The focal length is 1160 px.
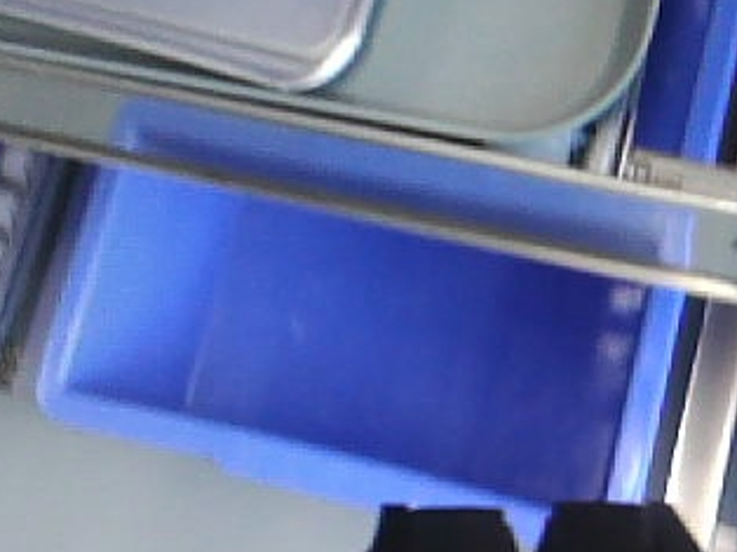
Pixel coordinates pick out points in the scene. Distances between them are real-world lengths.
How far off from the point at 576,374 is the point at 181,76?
56.1 cm

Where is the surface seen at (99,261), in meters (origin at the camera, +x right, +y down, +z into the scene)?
(-0.166, -0.009, 0.753)

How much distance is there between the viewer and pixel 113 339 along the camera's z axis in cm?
78.6

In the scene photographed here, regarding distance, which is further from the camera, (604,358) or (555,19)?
(604,358)

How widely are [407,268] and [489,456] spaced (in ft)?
0.483

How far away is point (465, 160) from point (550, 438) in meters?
0.554

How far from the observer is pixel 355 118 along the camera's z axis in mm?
289

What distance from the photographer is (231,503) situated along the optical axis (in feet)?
3.503

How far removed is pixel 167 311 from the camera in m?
0.824

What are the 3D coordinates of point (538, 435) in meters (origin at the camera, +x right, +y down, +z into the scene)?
(0.119, 0.112, 0.808)

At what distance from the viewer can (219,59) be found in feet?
0.941

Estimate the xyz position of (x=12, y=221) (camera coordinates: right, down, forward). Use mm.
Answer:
(-294, -46, 1022)

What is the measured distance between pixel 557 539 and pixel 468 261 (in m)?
0.731

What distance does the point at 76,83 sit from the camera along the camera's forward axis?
304 mm

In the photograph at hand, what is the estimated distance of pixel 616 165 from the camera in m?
0.300

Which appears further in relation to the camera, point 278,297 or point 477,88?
point 278,297

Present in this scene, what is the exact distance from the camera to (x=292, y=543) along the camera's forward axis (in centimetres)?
100.8

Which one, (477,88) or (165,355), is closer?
(477,88)

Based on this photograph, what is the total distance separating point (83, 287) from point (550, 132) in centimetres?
53.2

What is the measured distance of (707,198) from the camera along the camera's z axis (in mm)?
283

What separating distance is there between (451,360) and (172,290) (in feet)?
0.654
